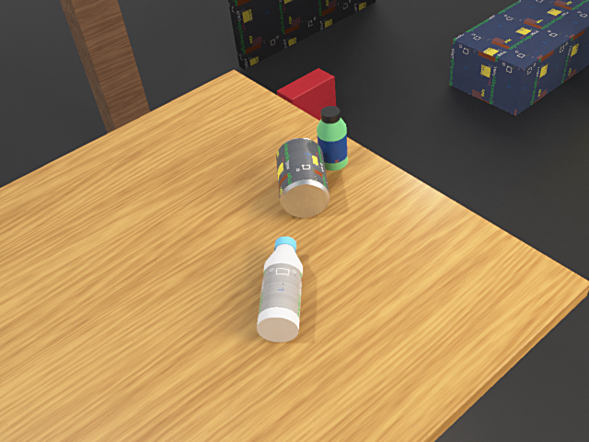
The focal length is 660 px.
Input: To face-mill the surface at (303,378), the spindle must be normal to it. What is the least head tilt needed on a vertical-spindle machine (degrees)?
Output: 0
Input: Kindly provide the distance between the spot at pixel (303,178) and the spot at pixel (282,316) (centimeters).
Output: 23.2
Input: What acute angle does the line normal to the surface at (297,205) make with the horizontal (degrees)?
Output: 0
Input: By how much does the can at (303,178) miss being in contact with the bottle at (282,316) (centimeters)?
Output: 7.1
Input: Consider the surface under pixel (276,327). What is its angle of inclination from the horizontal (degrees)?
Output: 90
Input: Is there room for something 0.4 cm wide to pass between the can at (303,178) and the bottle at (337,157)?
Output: yes
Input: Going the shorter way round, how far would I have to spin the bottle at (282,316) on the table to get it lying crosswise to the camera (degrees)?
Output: 87
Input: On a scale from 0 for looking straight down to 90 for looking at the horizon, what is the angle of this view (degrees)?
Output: 46
